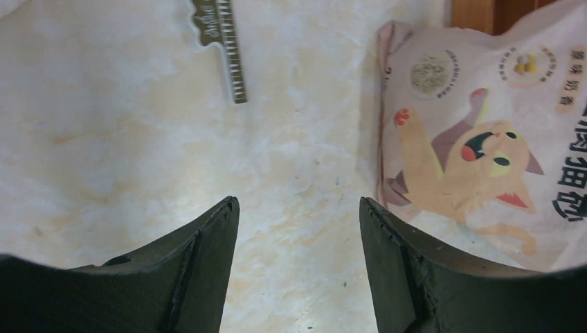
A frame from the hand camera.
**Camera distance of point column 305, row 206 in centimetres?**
34.9 cm

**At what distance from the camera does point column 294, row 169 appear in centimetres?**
33.4 cm

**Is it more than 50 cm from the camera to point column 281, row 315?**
No

